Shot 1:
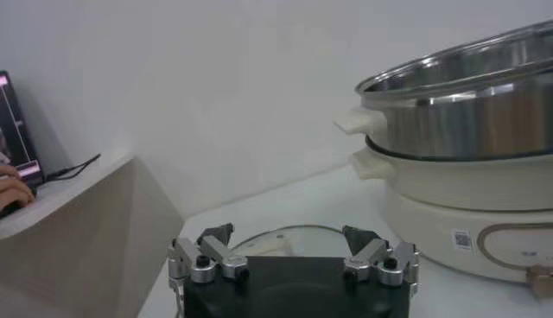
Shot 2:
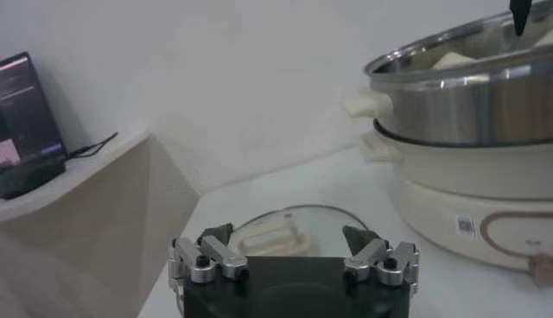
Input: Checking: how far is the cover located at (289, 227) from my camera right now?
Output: 39.9 centimeters
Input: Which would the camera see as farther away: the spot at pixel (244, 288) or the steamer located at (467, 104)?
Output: The steamer located at (467, 104)
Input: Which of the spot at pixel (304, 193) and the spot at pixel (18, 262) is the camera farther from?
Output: The spot at pixel (18, 262)
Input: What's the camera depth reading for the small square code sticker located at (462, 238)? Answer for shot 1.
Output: 30.1 centimeters
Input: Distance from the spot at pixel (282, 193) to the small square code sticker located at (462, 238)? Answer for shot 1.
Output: 41.7 centimeters
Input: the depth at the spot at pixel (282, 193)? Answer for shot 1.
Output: 67.3 centimeters
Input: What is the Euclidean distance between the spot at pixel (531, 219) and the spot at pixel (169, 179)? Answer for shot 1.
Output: 67.4 centimeters
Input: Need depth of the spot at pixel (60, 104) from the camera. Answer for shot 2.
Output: 69.2 centimeters
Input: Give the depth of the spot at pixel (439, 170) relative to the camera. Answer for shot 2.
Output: 29.3 centimeters
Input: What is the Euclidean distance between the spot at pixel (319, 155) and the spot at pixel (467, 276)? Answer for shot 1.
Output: 41.4 centimeters
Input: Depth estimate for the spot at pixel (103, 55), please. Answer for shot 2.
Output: 64.5 centimeters
